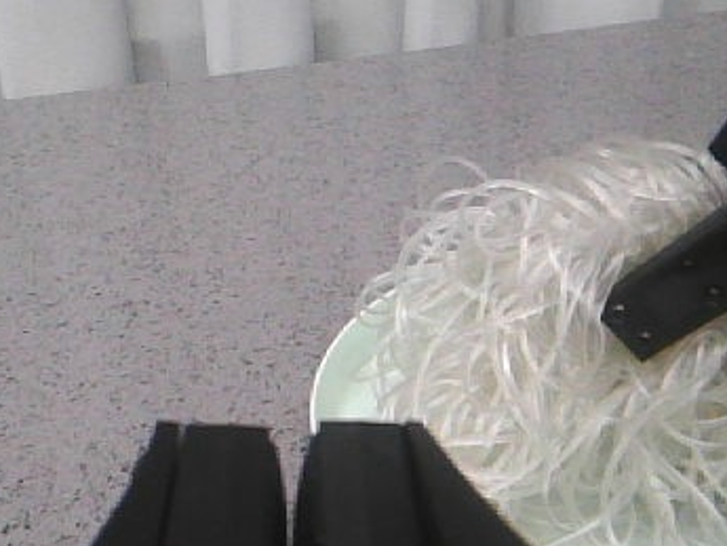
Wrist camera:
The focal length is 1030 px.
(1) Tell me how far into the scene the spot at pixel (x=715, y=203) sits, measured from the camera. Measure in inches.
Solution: 12.4 in.
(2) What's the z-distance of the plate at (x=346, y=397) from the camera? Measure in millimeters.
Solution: 376 mm.
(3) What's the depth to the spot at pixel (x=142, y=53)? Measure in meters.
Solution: 0.680 m.
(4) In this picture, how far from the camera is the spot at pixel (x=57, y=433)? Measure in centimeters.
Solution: 38.1 cm.
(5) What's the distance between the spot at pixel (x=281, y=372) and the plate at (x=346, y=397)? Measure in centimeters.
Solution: 4.0 cm.
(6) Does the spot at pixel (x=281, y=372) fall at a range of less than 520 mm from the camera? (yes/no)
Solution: Yes.
